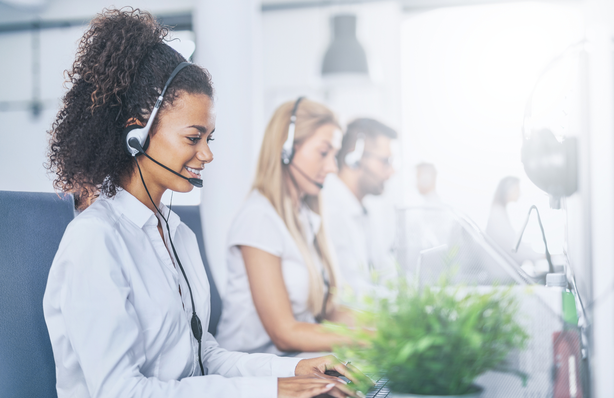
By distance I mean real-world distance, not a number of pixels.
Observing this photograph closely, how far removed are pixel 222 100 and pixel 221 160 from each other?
0.25m

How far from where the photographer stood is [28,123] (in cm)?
371

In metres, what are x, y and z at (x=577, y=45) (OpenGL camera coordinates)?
(0.34, 0.19, -0.59)

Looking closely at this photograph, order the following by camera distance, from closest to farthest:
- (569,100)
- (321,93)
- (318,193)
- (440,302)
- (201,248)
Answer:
1. (440,302)
2. (569,100)
3. (201,248)
4. (318,193)
5. (321,93)

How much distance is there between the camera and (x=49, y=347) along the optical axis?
0.87 metres

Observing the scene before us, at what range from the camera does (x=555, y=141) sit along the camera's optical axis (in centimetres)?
71

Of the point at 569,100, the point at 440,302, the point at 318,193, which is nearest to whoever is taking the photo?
the point at 440,302

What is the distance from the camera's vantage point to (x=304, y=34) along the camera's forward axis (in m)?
4.21

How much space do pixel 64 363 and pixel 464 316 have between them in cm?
68

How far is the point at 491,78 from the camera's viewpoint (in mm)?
3914

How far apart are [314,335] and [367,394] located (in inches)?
29.5

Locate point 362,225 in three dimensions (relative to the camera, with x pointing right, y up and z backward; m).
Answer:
(0.39, -0.19, -3.38)

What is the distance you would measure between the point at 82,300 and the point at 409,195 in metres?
3.51

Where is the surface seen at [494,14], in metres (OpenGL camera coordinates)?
(1.56, 1.53, -3.96)

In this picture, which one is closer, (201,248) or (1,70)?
(201,248)

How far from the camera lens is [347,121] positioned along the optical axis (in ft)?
13.6

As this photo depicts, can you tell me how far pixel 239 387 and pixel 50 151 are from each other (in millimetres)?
630

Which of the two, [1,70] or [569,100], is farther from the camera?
[1,70]

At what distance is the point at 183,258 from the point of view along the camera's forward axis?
1075mm

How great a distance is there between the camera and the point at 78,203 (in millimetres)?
1016

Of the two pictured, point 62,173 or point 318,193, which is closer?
point 62,173

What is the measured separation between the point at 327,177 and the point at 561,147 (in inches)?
125

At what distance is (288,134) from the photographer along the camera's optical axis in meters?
1.60
